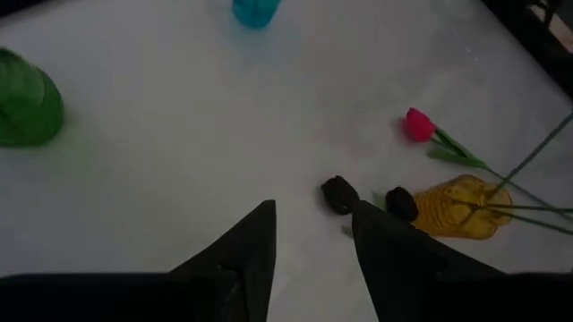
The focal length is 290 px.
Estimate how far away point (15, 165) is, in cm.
26.6
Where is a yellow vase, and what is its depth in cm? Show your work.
Position in the image: (450, 218)
Endpoints: (459, 237), (465, 174)
Span in the image = √((465 - 459)² + (237 - 174)²) = 63 px
Physical span ≈ 7.1 cm
Distance = focal length × physical span / span in the image = 290 × 7.1 / 63 = 32.7 cm
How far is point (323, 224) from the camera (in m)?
0.347
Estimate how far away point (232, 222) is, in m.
0.315
